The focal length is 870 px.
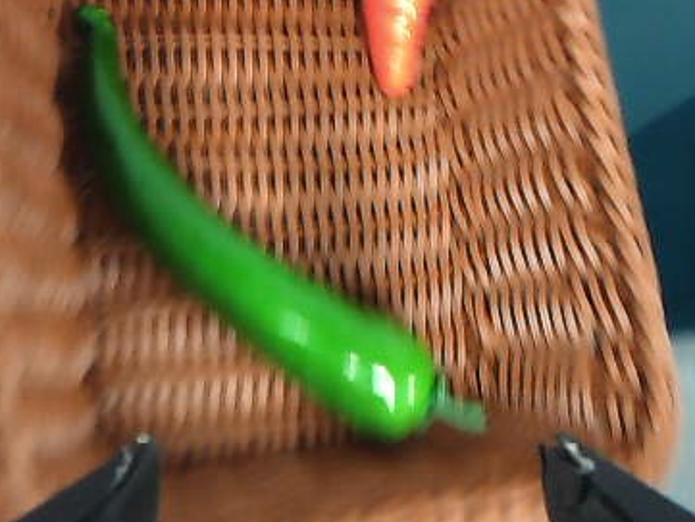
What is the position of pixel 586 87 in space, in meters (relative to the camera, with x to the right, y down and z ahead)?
(0.077, -0.056, 0.284)

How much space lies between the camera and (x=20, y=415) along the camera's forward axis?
207 millimetres

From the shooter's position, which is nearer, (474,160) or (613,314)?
(613,314)

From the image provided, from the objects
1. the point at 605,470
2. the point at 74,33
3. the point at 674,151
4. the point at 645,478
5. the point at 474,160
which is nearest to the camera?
the point at 605,470

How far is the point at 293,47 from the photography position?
31.3 cm

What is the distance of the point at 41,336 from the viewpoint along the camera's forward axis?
225 mm

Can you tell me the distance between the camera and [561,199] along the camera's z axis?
28.6 centimetres

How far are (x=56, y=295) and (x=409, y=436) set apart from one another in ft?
0.38

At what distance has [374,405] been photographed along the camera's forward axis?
0.25 meters

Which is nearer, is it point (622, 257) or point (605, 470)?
point (605, 470)

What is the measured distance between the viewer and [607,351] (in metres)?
0.27

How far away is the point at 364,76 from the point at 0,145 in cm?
13.8

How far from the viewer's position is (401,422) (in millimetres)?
255

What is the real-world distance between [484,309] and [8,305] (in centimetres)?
15.7

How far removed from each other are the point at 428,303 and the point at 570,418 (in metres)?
0.06

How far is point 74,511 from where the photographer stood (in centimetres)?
10.4

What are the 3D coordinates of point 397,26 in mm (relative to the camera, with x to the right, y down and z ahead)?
(18, -82, 308)

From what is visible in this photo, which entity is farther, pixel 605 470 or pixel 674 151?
pixel 674 151

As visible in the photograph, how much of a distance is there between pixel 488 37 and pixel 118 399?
0.577 ft

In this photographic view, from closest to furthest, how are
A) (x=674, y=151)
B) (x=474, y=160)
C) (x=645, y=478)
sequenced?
1. (x=645, y=478)
2. (x=474, y=160)
3. (x=674, y=151)

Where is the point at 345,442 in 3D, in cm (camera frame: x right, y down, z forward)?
(-0.1, 5.9, 28.0)

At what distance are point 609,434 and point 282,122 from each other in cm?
14.9

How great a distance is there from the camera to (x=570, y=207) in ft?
0.93
